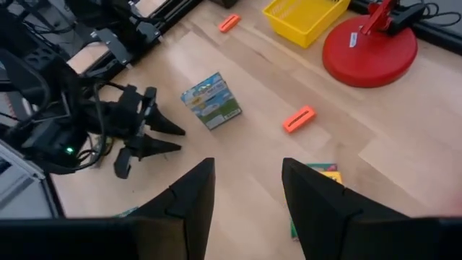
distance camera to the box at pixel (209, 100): 0.39 metres
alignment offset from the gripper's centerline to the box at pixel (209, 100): 0.05 metres left, then 0.04 metres down
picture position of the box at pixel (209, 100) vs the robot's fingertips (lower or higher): higher
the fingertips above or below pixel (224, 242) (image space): above
